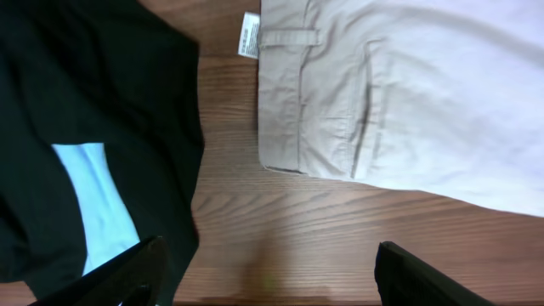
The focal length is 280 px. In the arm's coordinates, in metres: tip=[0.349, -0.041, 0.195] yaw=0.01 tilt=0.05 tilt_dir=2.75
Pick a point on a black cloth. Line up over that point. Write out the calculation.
Black cloth: pixel (99, 64)
Spot straight below the gripper: (282, 104)
Offset right in the picture ≈ -0.171 m
Offset up in the picture ≈ 0.039 m
Picture right, in the arm's axes = (cos(yaw), sin(yaw)) = (cos(0.01), sin(0.01)) = (1.000, 0.010)
Picture up, in the arm's axes = (-sin(yaw), cos(yaw)) = (-0.010, 1.000)
Move = offset right * picture right + offset up * picture up = -0.171 * (1.000, 0.010) + 0.039 * (-0.010, 1.000) = (-0.171, 0.037) m
Target = tip + move = (0.349, -0.041) + (-0.171, 0.037) = (0.178, -0.004) m
Distance to move = sqrt((-0.171)^2 + 0.037^2) = 0.175 m
Lined up before moving (within 0.02 m)? 0.175 >= 0.02, so no
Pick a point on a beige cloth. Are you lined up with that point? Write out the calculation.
Beige cloth: pixel (401, 80)
Spot straight below the gripper: (282, 104)
Offset right in the picture ≈ 0.103 m
Offset up in the picture ≈ 0.029 m
Picture right, in the arm's axes = (cos(yaw), sin(yaw)) = (cos(0.01), sin(0.01)) = (1.000, 0.010)
Picture up, in the arm's axes = (-sin(yaw), cos(yaw)) = (-0.010, 1.000)
Move = offset right * picture right + offset up * picture up = 0.103 * (1.000, 0.010) + 0.029 * (-0.010, 1.000) = (0.103, 0.030) m
Target = tip + move = (0.349, -0.041) + (0.103, 0.030) = (0.452, -0.011) m
Distance to move = sqrt(0.103^2 + 0.030^2) = 0.107 m
Lined up (within 0.02 m)? 0.107 >= 0.02, so no
